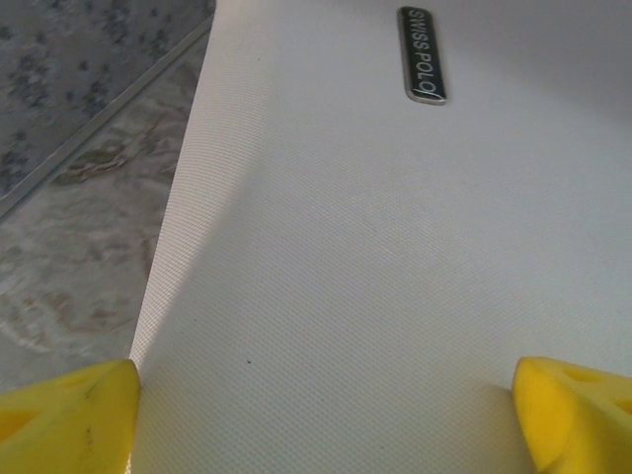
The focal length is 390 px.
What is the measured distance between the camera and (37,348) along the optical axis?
0.868 feet

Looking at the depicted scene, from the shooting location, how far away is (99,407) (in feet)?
0.25

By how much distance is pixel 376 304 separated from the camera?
4.00 inches

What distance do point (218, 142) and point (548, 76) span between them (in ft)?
0.43

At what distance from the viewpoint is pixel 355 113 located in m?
0.13

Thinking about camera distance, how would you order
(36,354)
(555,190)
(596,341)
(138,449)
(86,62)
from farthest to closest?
(86,62)
(36,354)
(555,190)
(596,341)
(138,449)

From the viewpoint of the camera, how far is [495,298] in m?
0.11

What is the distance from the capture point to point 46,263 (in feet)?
0.96

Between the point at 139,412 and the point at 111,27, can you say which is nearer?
the point at 139,412

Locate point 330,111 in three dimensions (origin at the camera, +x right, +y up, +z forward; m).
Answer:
(0.003, 0.042, 0.128)

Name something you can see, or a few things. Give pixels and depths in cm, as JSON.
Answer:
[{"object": "black label", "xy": [422, 54], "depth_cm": 14.7}, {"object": "textured shell", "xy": [395, 247], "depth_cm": 11.0}]

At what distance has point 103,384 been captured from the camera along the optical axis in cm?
7.8

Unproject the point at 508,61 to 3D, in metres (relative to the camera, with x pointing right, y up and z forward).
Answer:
(0.075, 0.071, 0.154)

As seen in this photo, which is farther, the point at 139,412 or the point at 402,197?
the point at 402,197

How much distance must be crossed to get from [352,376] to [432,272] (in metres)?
0.04

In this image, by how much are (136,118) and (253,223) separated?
331 mm

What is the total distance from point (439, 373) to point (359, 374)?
0.066 feet

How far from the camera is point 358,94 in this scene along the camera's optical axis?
134 mm
